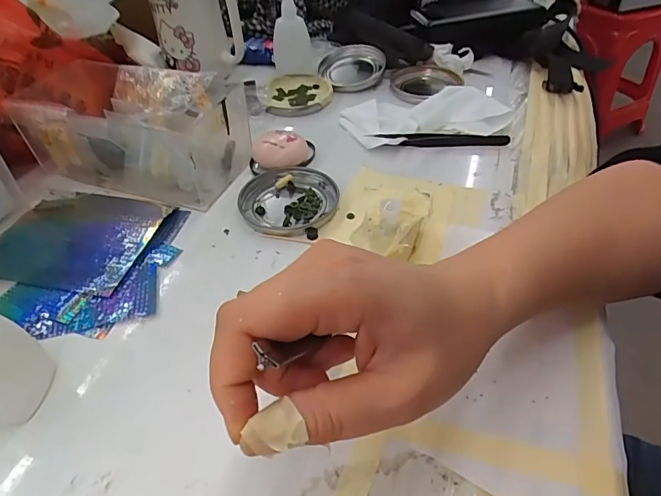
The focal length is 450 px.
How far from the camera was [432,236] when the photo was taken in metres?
0.338

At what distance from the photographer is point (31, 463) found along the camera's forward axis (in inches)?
9.09

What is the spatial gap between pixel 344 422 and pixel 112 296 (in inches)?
8.44

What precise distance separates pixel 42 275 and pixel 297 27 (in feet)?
1.225

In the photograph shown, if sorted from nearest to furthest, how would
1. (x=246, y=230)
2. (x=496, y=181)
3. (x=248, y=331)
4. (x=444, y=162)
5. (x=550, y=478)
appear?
1. (x=248, y=331)
2. (x=550, y=478)
3. (x=246, y=230)
4. (x=496, y=181)
5. (x=444, y=162)

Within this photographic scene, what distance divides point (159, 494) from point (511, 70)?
0.549 metres

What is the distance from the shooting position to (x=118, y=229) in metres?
0.350

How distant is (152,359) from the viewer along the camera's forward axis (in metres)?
0.271

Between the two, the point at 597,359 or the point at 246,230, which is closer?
the point at 597,359

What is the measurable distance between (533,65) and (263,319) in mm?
517

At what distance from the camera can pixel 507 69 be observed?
54.6cm

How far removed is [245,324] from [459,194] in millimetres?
273

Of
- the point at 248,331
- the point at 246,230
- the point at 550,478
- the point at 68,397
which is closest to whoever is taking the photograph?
the point at 248,331

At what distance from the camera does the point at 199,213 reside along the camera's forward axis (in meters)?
0.368

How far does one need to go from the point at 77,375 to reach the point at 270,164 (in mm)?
216

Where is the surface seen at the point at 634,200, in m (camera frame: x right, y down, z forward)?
(0.184, -0.029, 0.276)

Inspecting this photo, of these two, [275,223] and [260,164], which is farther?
[260,164]

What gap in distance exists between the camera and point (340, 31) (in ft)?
1.842

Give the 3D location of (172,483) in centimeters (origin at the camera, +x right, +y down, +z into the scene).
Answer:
(-7.7, 11.4, 22.1)

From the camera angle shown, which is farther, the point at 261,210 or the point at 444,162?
the point at 444,162

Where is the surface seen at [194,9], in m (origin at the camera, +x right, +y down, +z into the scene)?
(-0.143, -0.251, 0.478)

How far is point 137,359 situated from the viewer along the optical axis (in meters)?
0.272

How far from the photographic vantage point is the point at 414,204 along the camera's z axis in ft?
1.024
